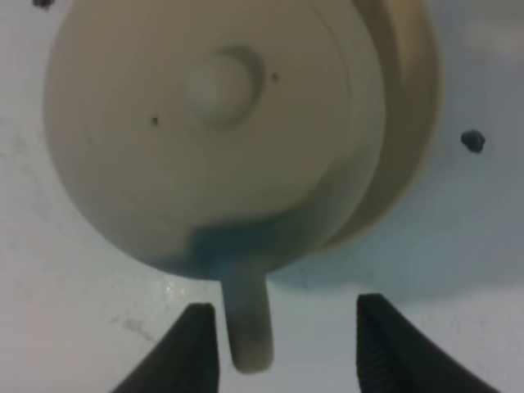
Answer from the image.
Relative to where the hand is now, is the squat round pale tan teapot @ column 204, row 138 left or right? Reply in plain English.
For the squat round pale tan teapot @ column 204, row 138, it's left.

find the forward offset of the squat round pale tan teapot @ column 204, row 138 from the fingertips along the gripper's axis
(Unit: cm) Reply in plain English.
It's 1.2 cm.

